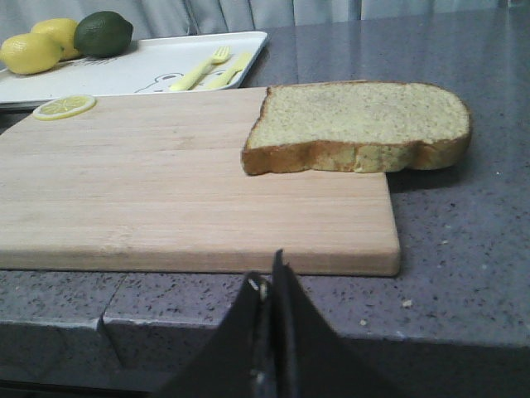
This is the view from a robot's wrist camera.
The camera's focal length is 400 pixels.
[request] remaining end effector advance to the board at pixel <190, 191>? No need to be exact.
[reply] Close to 13 centimetres.
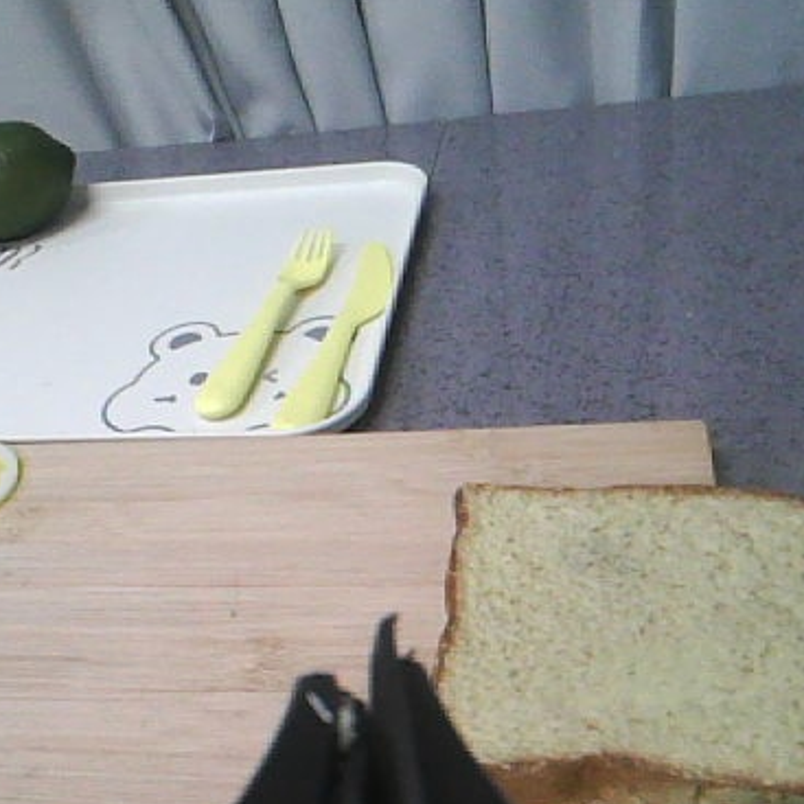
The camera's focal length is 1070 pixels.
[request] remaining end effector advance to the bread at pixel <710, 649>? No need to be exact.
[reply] Close to 15 centimetres.
